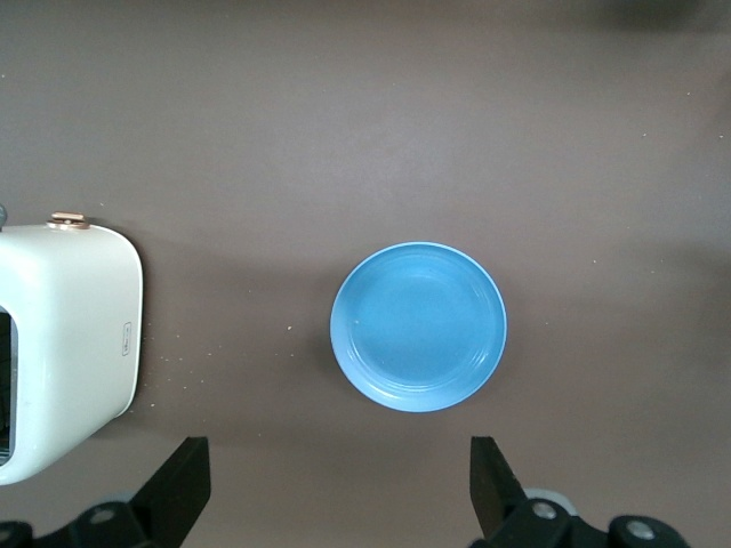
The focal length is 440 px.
- What's the z-distance of the spot at 337,50 from the camera in inches?
- 18.9 inches
- How far away from the viewer does the spot at 48,97 sit in inches?
- 19.3 inches
- The spot at 73,419 or the spot at 621,75, which one's closer?
- the spot at 73,419
- Checking: how far is the spot at 211,57 from the spot at 621,75 in inches?
- 17.7 inches
- What's the camera's distance to the spot at 211,57 in inches?
- 19.0 inches
- Given 8.3 inches, is the spot at 586,314 nearer the camera than that? (yes/no)
- no
- Checking: how far is the spot at 181,77 from my camera right now in inches?
- 19.1 inches
